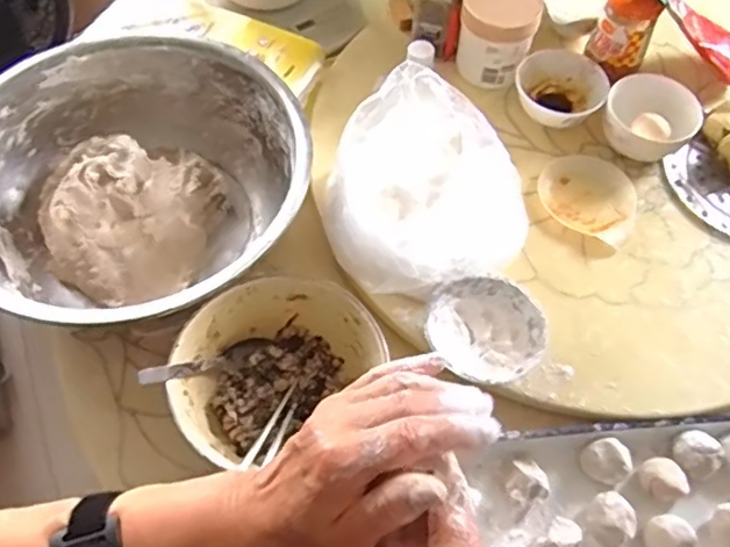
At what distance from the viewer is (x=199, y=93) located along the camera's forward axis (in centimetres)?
85.3

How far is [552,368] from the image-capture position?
68.7 centimetres

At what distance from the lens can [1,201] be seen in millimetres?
777

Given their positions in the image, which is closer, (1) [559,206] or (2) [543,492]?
(2) [543,492]

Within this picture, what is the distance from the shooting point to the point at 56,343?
1467 millimetres

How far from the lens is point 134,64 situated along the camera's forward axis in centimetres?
81.7

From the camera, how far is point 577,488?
65.4cm

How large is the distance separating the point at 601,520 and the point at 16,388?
126.4 cm

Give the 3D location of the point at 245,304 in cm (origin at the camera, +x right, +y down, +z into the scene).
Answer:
(-12.2, 3.2, 69.8)

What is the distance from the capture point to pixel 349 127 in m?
0.69

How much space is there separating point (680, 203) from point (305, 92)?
0.48 meters

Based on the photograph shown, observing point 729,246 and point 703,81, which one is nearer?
point 729,246

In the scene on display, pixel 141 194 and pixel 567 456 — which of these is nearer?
pixel 567 456

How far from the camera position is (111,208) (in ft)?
2.47

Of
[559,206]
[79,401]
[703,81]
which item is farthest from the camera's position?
[79,401]

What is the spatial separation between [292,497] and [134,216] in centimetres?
51.4

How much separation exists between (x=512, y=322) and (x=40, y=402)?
3.766 ft

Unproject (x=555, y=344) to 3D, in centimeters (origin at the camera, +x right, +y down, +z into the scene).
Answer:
(20.1, 7.5, 70.3)

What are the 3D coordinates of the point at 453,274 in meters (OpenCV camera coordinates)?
(0.093, 0.001, 0.697)

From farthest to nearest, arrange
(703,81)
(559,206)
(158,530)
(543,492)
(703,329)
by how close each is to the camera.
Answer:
(703,81), (559,206), (703,329), (543,492), (158,530)

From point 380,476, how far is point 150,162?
0.59 metres

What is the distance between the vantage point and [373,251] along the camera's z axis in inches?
26.39

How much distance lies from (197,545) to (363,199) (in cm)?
41.1
